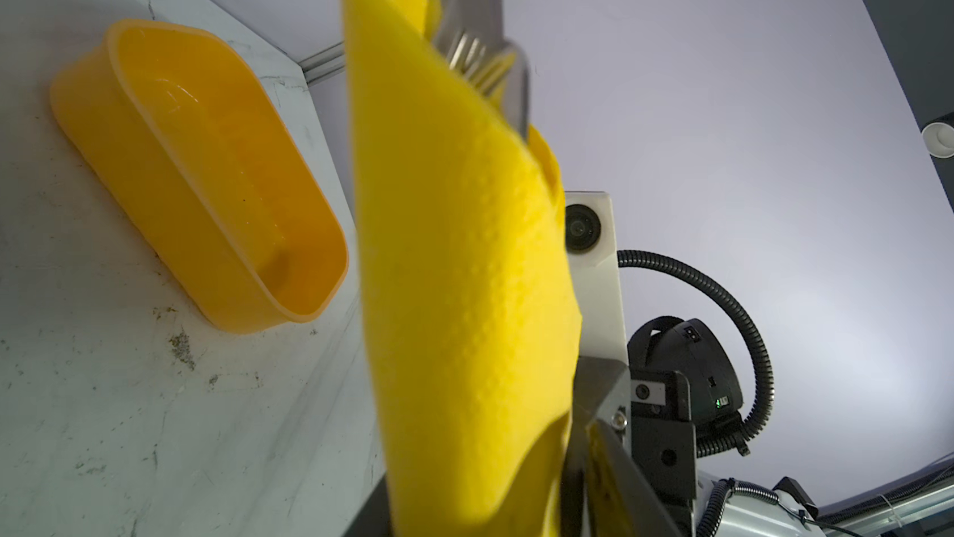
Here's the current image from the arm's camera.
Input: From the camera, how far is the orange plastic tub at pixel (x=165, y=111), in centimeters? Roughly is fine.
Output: 34 cm
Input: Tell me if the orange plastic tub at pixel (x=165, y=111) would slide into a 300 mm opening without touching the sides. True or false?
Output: true
